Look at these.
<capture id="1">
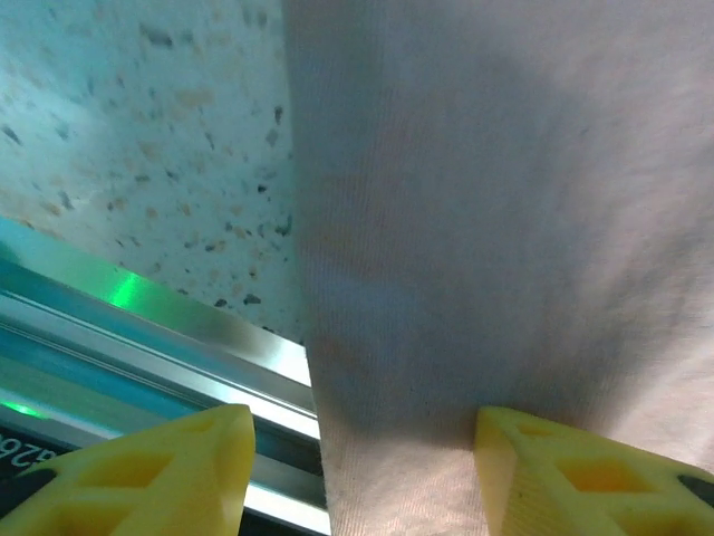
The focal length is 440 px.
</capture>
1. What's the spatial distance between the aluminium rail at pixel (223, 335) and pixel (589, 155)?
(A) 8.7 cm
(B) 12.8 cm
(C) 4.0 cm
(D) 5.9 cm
A
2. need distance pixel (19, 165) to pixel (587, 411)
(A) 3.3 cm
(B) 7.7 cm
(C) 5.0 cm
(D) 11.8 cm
D
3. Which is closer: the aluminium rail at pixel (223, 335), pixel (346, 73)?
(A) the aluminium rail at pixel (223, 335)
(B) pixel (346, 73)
B
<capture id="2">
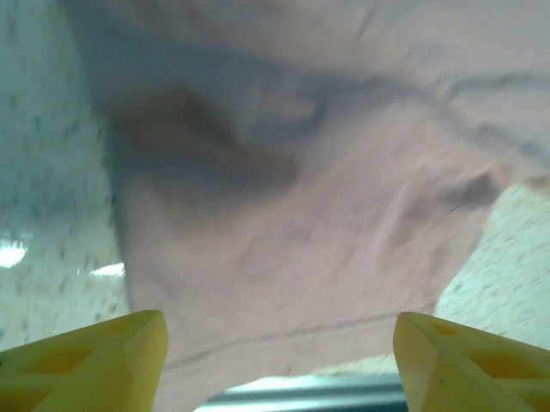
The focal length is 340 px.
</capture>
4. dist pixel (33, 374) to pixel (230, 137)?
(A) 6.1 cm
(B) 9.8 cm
B
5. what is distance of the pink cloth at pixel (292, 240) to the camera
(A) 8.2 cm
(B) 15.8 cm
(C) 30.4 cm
B
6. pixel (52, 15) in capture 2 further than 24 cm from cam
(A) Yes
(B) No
B
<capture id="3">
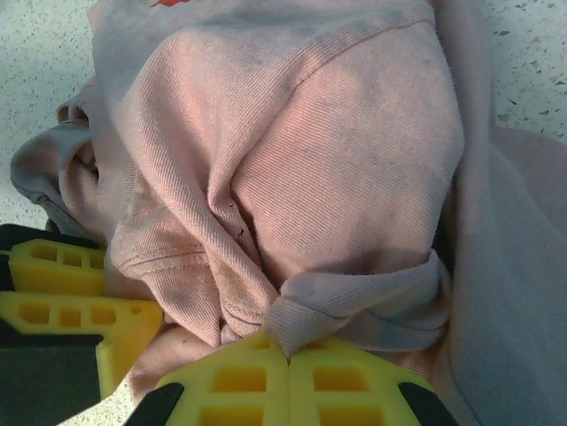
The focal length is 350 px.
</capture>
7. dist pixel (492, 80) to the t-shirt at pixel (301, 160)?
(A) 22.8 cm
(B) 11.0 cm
B
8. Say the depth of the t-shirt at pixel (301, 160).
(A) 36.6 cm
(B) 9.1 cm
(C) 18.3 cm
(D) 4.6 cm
B
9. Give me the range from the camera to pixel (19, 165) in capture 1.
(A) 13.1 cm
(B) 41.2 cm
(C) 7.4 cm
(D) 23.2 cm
C
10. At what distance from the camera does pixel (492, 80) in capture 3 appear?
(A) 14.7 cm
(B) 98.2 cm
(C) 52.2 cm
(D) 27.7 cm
A
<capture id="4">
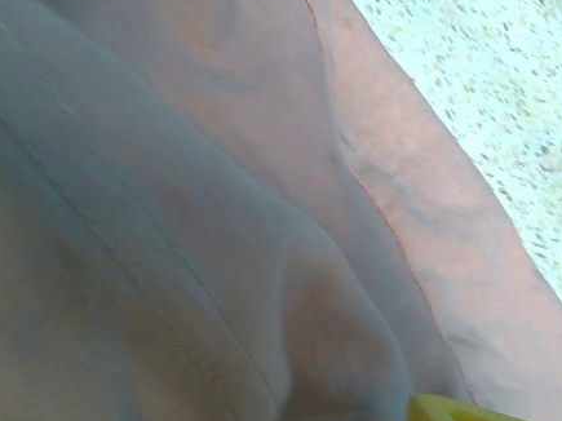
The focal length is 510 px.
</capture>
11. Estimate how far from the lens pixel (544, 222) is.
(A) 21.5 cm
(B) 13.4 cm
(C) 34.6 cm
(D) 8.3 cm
A
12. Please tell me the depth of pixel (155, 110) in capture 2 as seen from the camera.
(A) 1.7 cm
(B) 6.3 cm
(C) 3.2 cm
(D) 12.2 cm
D
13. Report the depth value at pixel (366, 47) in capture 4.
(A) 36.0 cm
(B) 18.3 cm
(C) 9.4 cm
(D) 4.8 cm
B
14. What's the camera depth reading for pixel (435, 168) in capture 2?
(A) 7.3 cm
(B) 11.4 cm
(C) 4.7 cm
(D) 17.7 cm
D
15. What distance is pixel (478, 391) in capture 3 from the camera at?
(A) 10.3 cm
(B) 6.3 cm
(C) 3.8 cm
A
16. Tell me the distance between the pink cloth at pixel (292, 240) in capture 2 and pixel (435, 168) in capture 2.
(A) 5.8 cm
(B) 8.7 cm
B
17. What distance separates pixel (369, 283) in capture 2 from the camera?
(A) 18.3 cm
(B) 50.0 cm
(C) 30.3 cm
A
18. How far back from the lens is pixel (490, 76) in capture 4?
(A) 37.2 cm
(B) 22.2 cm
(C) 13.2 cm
B
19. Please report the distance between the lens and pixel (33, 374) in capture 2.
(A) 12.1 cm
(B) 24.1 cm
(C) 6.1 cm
C
